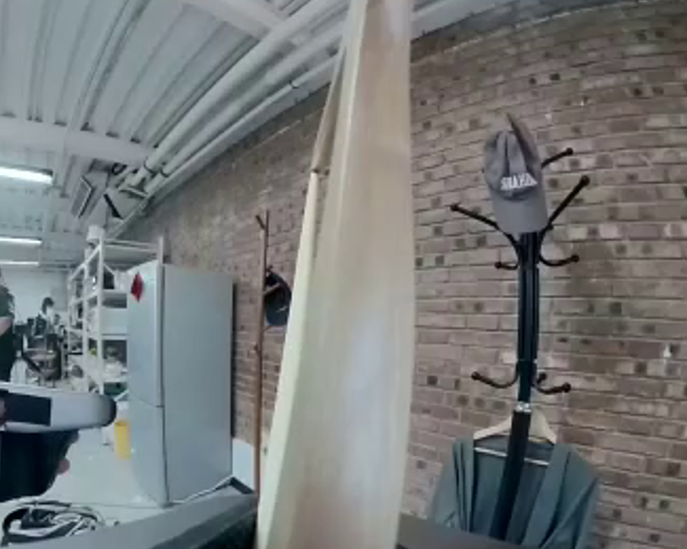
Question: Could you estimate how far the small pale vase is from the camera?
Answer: I'd need a view that shows the small pale vase, and this one doesn't.

Question: How far is the spot at pixel (239,178) from me, looking through this camera?
Answer: approximately 222.1 centimeters

Question: Point to a black coat rack, then give the depth in cm.
Answer: (523,330), 81.1 centimeters

Question: How far away from the viewer does the spot at pixel (34,535) sit?
Answer: approximately 60.5 centimeters

